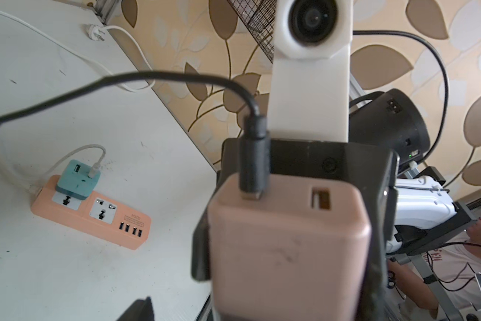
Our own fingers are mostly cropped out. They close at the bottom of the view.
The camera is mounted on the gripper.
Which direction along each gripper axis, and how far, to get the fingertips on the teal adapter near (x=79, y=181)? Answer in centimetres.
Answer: 22 left; 7 down; 23 forward
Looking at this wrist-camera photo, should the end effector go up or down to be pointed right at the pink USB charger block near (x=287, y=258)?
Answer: up
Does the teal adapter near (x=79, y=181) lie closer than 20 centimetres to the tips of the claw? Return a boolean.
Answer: false
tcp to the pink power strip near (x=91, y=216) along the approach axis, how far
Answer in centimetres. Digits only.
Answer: 23
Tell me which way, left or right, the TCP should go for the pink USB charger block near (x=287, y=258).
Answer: right
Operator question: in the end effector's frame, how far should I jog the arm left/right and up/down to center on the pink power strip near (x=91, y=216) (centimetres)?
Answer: 22 left; 13 down
